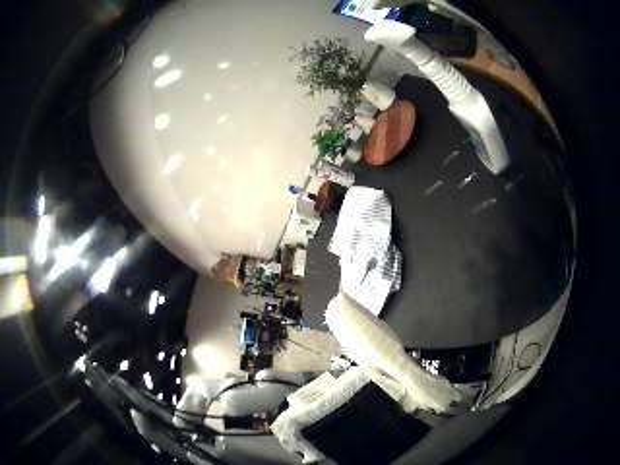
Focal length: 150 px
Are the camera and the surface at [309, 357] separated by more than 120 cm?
Yes.

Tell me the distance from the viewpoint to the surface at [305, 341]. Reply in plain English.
Around 231 cm.

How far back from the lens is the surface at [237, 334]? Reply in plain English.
Its depth is about 416 cm.

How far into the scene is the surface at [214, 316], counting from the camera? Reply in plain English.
Estimated at 424 cm.

